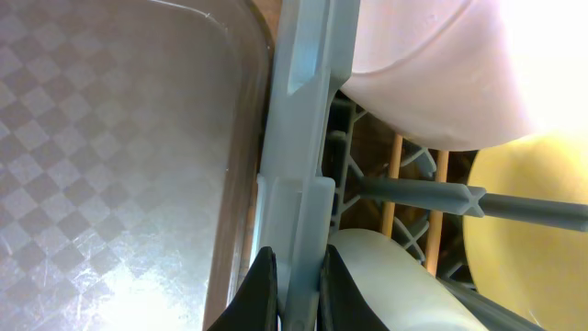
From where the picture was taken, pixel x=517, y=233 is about 6.4 inches away.
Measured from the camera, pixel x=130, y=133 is 6.4 inches away.
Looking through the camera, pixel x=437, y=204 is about 4.3 inches away.
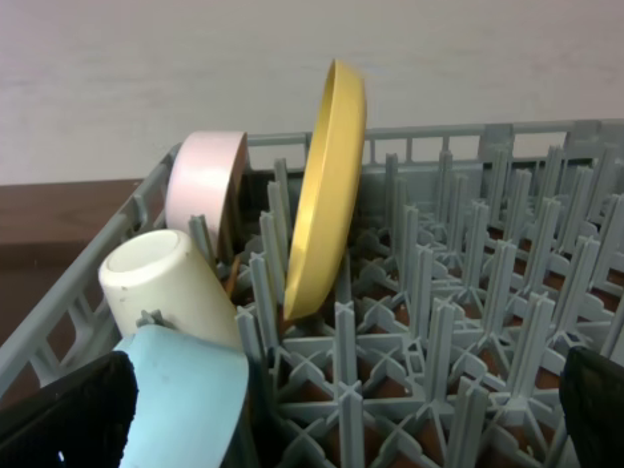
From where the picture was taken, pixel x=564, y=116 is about 22.4 inches away.
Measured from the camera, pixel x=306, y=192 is 15.4 inches away.
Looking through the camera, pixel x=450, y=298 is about 13.0 inches away.
